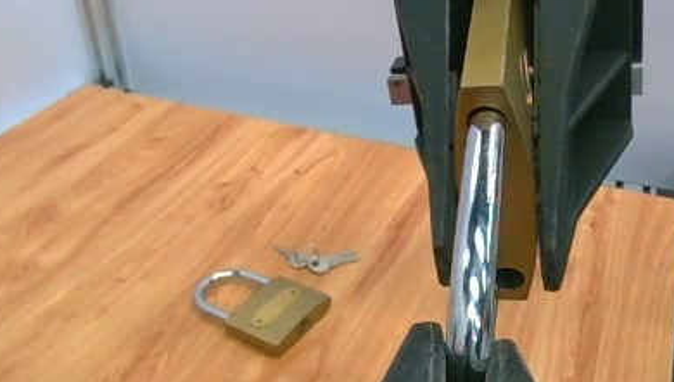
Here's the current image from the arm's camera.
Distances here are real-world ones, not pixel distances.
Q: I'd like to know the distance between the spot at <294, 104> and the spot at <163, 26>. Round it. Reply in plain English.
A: The spot at <294, 104> and the spot at <163, 26> sit about 18 centimeters from each other.
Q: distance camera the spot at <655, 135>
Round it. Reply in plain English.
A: The distance between the lens and the spot at <655, 135> is 79 centimeters.
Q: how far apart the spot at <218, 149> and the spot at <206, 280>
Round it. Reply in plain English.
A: The estimated distance from the spot at <206, 280> to the spot at <218, 149> is 23 centimeters.
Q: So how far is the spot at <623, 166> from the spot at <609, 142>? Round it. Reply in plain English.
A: The direct distance between the spot at <623, 166> and the spot at <609, 142> works out to 66 centimeters.
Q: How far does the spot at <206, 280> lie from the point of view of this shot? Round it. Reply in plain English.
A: Measured from the camera, the spot at <206, 280> is 62 centimeters away.
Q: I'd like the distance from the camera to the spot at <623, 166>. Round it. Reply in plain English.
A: Relative to the camera, the spot at <623, 166> sits at a depth of 81 centimeters.
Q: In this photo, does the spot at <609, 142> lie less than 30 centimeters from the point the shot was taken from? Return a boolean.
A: True
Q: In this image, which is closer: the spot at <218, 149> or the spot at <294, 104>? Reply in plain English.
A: Between the spot at <218, 149> and the spot at <294, 104>, the one more in the foreground is the spot at <218, 149>.
